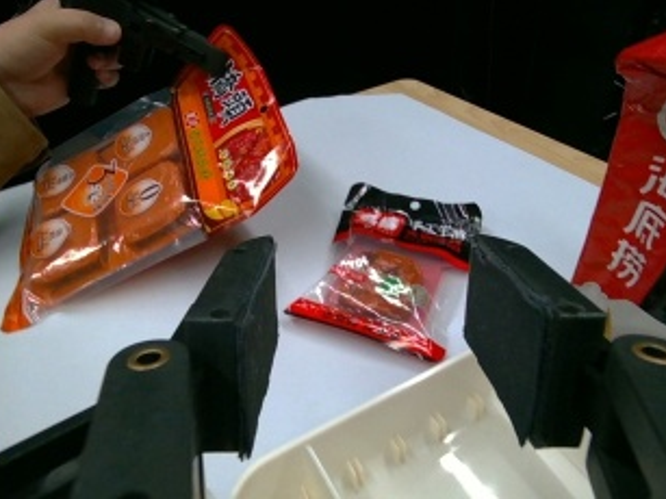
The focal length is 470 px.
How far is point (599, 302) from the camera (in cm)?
22.7
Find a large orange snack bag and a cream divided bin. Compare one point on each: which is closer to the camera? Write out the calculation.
Large orange snack bag: at (172, 170), depth ~ 38.0 cm
Cream divided bin: at (424, 443), depth ~ 24.9 cm
Compare the depths: 24.9 < 38.0
Answer: cream divided bin
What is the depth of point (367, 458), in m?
0.237
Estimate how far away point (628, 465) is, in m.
0.064
